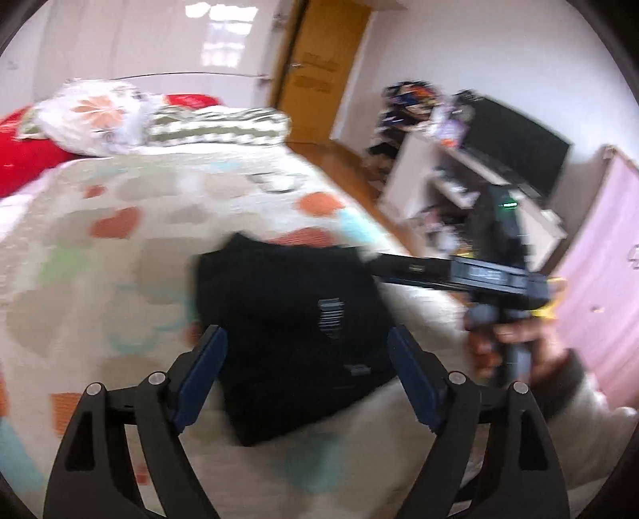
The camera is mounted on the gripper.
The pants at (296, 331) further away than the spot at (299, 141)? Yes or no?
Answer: No.
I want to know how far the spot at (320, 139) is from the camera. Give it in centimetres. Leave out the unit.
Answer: 286.9
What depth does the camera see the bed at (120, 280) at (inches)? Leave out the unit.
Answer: 8.8
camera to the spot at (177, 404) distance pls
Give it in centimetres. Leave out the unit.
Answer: 6.1
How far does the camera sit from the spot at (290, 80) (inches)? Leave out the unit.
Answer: 83.3
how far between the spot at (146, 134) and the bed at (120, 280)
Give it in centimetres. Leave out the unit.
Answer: 49.5
